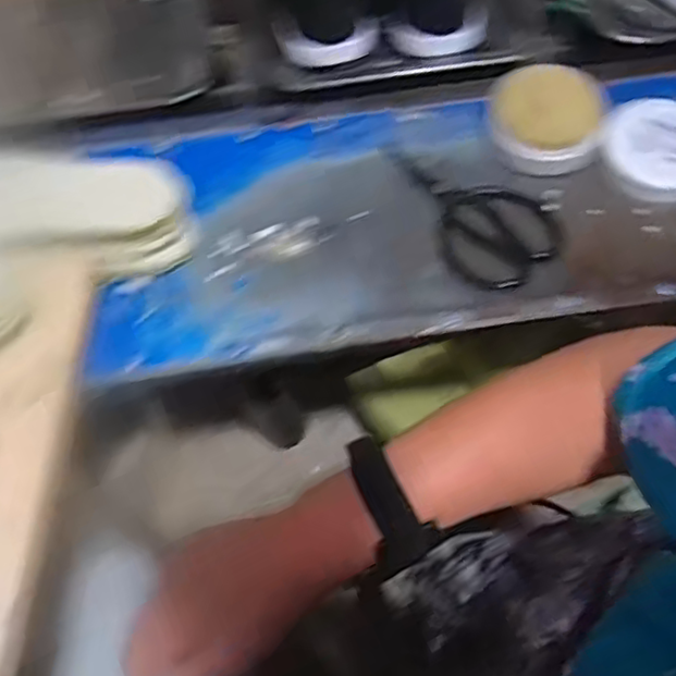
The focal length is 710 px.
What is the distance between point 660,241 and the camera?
611mm

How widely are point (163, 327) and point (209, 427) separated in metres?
0.560

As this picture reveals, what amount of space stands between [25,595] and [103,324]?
20.7 cm

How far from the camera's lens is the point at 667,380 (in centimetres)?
30.1

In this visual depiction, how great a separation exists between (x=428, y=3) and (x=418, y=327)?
11.99 inches

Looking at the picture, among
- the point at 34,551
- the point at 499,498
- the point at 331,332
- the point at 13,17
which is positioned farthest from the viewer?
the point at 13,17

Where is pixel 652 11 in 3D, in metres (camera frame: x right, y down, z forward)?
(0.321, -0.333, 0.685)

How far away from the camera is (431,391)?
1035 mm

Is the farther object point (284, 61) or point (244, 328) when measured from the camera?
point (284, 61)

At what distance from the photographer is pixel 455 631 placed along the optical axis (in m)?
0.504

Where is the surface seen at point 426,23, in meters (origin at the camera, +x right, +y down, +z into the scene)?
(0.083, -0.294, 0.649)

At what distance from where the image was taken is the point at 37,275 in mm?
586

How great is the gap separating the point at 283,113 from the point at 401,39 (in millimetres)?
135

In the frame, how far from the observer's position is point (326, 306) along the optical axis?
2.008ft

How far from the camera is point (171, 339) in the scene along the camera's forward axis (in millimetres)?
599

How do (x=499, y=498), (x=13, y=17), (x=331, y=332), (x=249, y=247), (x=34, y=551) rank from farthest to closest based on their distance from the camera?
(x=13, y=17) > (x=249, y=247) > (x=331, y=332) > (x=34, y=551) > (x=499, y=498)

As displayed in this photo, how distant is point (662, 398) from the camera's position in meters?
0.300

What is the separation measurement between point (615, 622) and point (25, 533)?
385 mm

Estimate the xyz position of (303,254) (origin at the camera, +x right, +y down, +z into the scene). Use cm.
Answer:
(-2.8, -7.5, 63.2)

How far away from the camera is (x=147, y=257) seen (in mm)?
616

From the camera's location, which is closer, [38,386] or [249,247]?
[38,386]

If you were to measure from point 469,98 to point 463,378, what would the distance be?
1.509ft

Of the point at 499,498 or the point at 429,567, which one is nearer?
the point at 499,498
